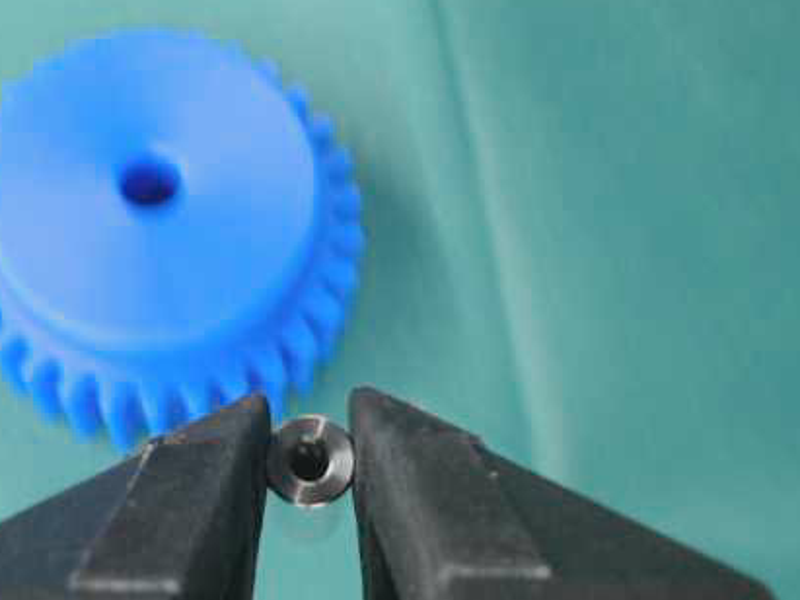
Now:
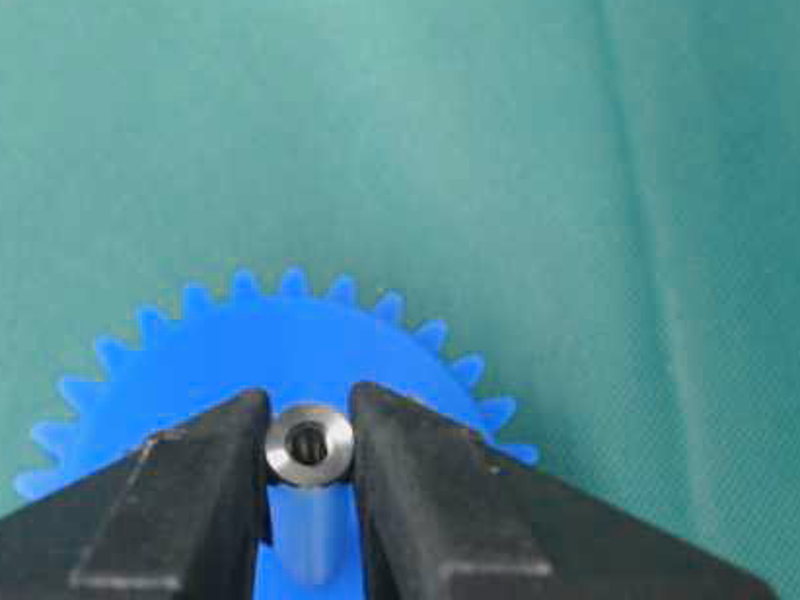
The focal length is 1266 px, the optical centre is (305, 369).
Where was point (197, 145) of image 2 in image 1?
out of view
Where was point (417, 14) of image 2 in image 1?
out of view
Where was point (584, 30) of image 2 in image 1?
out of view
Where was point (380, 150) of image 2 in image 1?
out of view
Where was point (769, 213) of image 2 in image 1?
out of view
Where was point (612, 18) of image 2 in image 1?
out of view
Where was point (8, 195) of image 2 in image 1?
out of view
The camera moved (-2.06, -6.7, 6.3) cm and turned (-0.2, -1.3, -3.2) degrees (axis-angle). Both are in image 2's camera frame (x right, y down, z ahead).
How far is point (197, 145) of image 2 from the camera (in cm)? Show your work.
In image 1: out of view, so can't triangulate
Depth by eye ≈ 23.4 cm
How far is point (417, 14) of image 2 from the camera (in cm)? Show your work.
In image 1: out of view, so can't triangulate
Depth by eye ≈ 24.1 cm
